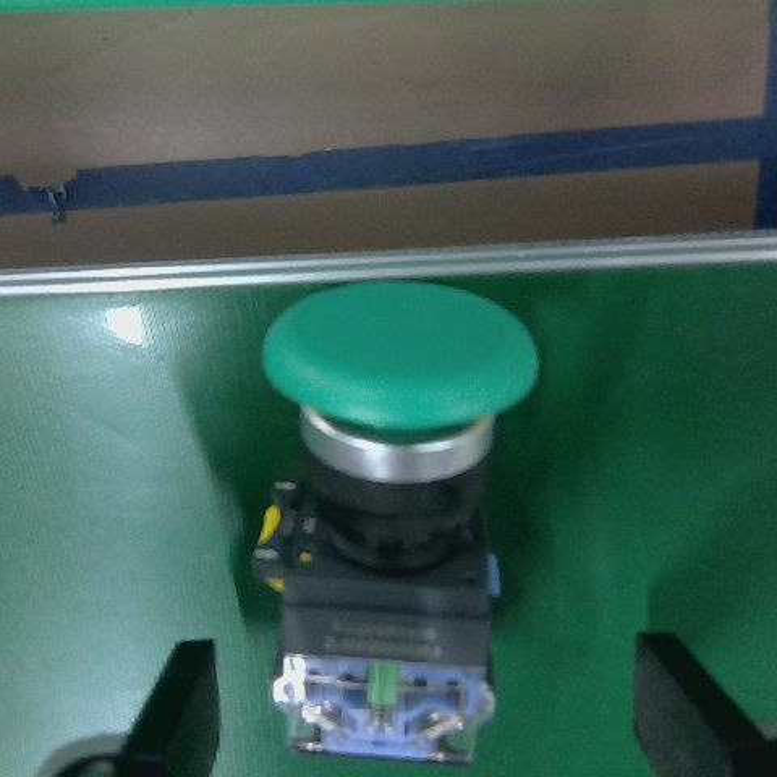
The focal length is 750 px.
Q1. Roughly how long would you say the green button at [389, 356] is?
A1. Around 4.4 cm, longest side.

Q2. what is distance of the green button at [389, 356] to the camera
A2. That's 11.8 cm.

